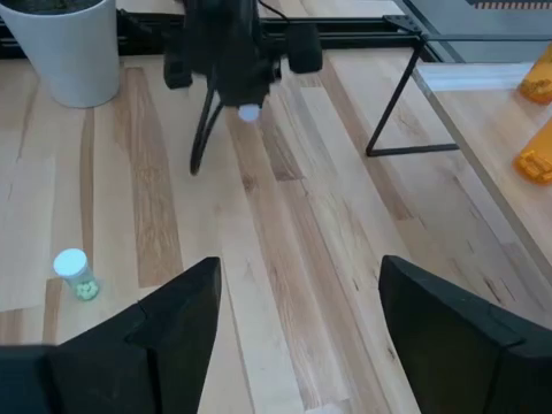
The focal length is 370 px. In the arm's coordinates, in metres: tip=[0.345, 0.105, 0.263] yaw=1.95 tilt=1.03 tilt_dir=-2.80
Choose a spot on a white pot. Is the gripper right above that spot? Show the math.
White pot: pixel (68, 46)
Going straight down, the gripper lands: below the picture
Gap right in the picture ≈ -0.232 m
Gap up in the picture ≈ 0.358 m
Picture right, in the arm's axes = (cos(yaw), sin(yaw)) = (cos(1.95), sin(1.95)) = (-0.370, 0.929)
Picture up, in the arm's axes = (-sin(yaw), cos(yaw)) = (-0.929, -0.370)
Move = gap right × picture right + gap up × picture up = -0.232 × (-0.370, 0.929) + 0.358 × (-0.929, -0.370) = (-0.247, -0.348) m
Goal = tip + move = (0.345, 0.105) + (-0.247, -0.348) = (0.098, -0.243) m
Length of the move = √((-0.247)² + (-0.348)²) = 0.427 m
Lined up (within 0.02 m)? 0.427 ≥ 0.02, so no
